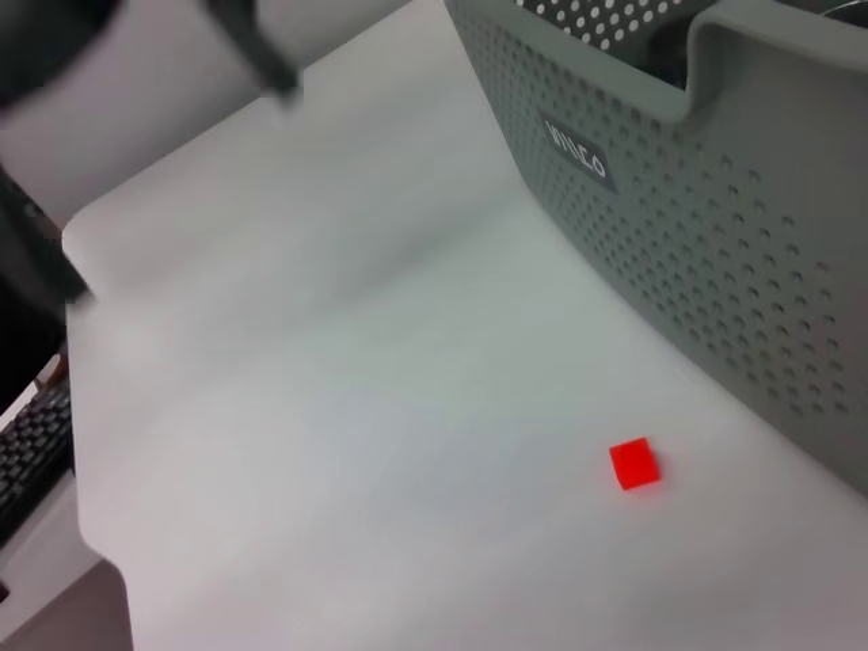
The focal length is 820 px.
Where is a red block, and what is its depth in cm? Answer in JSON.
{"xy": [635, 464], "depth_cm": 32.5}
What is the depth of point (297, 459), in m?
0.41
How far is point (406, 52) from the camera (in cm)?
66.5
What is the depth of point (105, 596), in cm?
69.9
